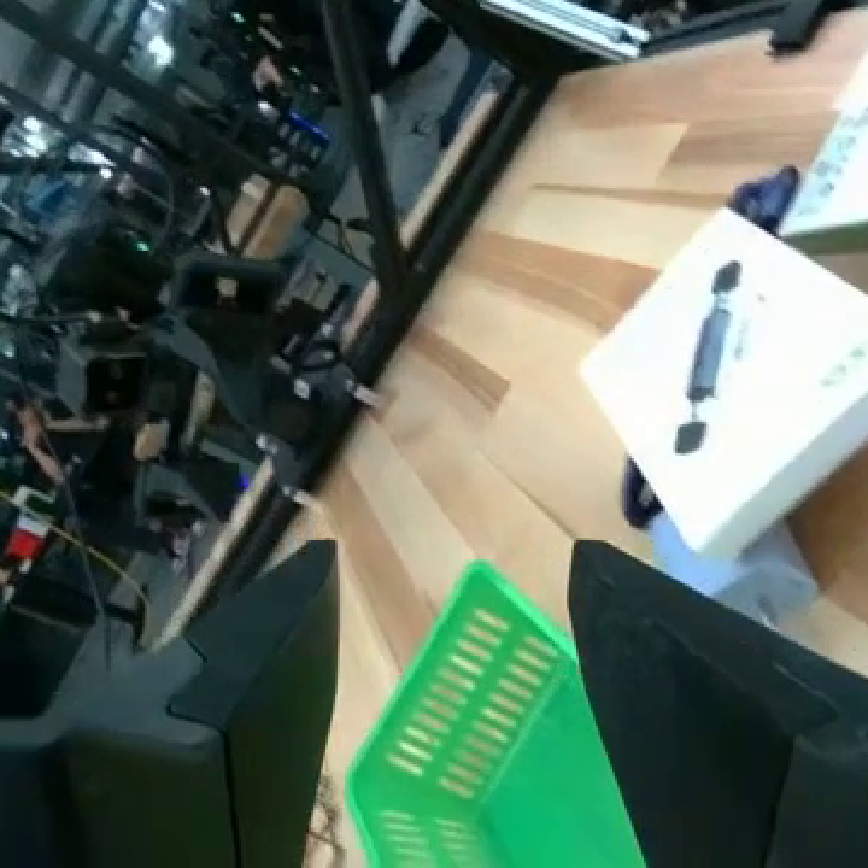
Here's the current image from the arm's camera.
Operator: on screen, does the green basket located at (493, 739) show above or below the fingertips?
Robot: The green basket located at (493, 739) appears below the fingertips in the camera image.
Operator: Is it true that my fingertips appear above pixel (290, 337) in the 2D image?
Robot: No.
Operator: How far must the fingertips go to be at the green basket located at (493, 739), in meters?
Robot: It's 0.243m.
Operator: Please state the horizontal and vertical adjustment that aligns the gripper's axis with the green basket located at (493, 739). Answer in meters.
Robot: Move the gripper 0.033m to the right and 0.173m down.
